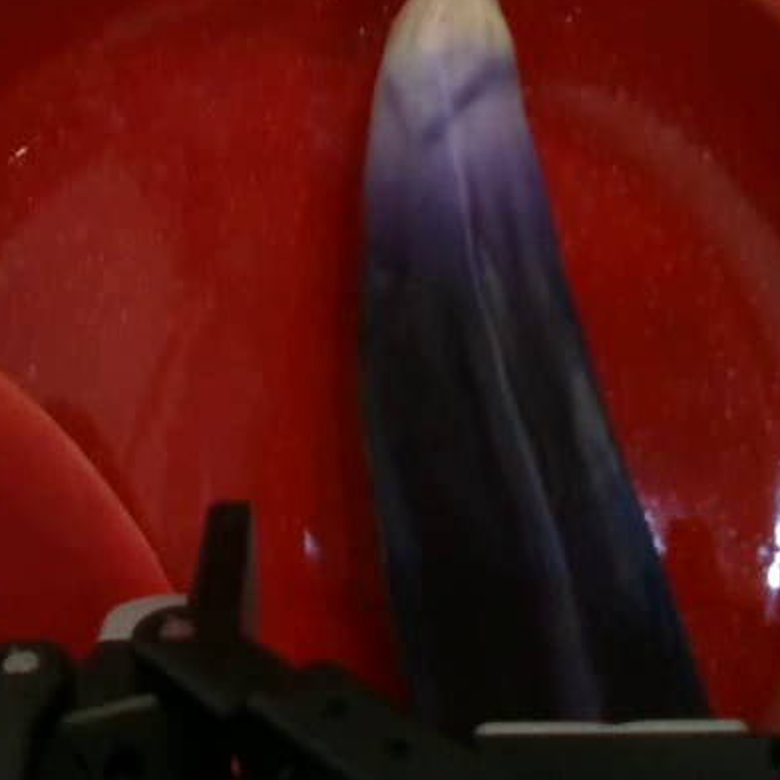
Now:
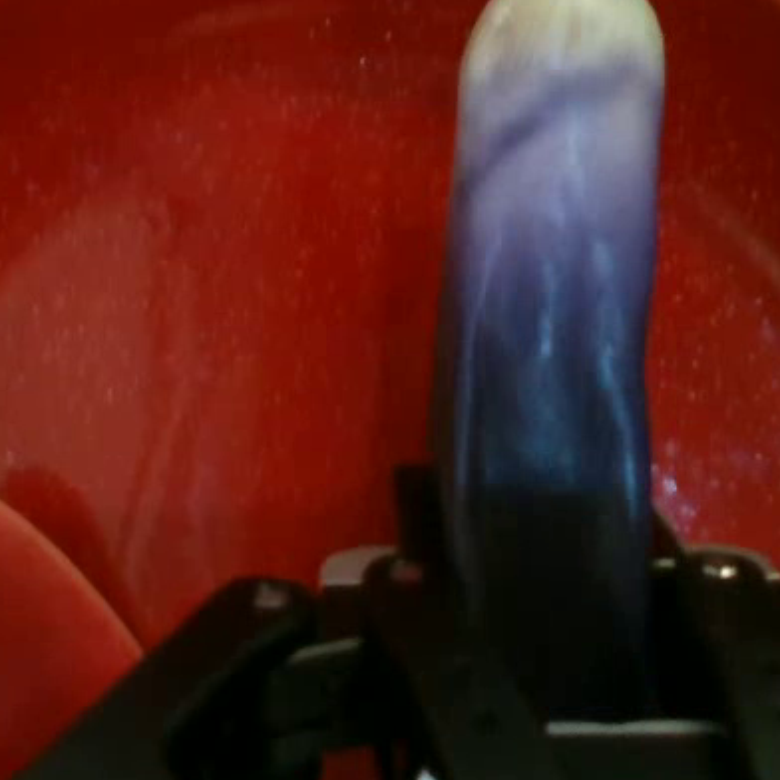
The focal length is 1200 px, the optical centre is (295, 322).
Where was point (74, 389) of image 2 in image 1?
[92, 312]
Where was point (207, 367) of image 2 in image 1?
[213, 296]
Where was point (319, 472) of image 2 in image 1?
[308, 392]
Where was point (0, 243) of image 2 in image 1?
[33, 181]
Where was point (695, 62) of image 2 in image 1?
[654, 33]
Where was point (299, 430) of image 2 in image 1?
[292, 354]
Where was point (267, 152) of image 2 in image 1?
[274, 108]
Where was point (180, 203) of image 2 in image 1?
[194, 151]
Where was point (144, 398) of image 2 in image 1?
[154, 322]
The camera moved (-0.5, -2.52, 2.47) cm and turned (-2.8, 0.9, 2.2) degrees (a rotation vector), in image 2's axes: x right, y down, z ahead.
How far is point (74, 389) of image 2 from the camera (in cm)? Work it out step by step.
Match in image 1: (92, 312)
Lens distortion: small
With the camera's turn undone = (92, 312) rotated by (2.8, -0.9, -2.2) degrees = (71, 261)
Disparity in y = 261 - 389 = -128 px
Pixels from centre = 261 - 322 = -61 px
Depth = (focal length * move down - pixels from centre * move ahead) / disparity = (1200 * (-2.52) - (-61) * 2.47) / (-128) = (-3024 - (-150.67)) / (-128) = -2873.33 / (-128) = 22.4 cm
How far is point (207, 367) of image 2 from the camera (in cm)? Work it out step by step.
Match in image 1: (213, 296)
Lens distortion: small
With the camera's turn undone = (213, 296) rotated by (2.8, -0.9, -2.2) degrees = (192, 241)
Disparity in y = 241 - 367 = -126 px
Pixels from centre = 241 - 322 = -81 px
Depth = (focal length * move down - pixels from centre * move ahead) / disparity = (1200 * (-2.52) - (-81) * 2.47) / (-126) = (-3024 - (-200.07)) / (-126) = -2823.93 / (-126) = 22.4 cm
